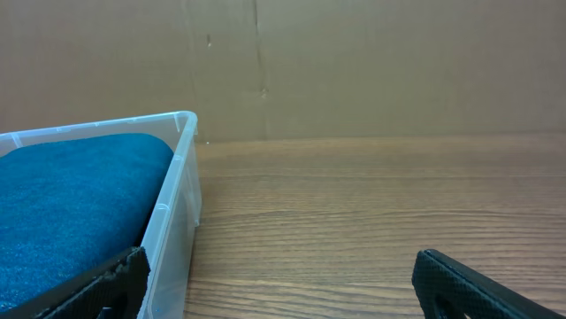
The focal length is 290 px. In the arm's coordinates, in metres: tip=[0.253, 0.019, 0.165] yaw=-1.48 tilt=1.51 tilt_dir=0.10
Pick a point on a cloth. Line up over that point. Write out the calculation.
Cloth: at (72, 204)
Where the gripper would land: below the image
Error right in the image: about -0.159 m
Error up in the image: about 0.103 m
Image right, in the arm's axes = (cos(yaw), sin(yaw)) = (cos(-1.48), sin(-1.48)) = (0.091, -0.996)
Image up, in the arm's axes = (-sin(yaw), cos(yaw)) = (0.996, 0.091)
Move = error right * image right + error up * image up = -0.159 * (0.091, -0.996) + 0.103 * (0.996, 0.091) = (0.088, 0.168) m
Target = tip + move = (0.253, 0.019) + (0.088, 0.168) = (0.341, 0.187) m
Distance to move = sqrt(0.088^2 + 0.168^2) = 0.190 m
Lined up already (within 0.02 m)? 0.190 >= 0.02, so no
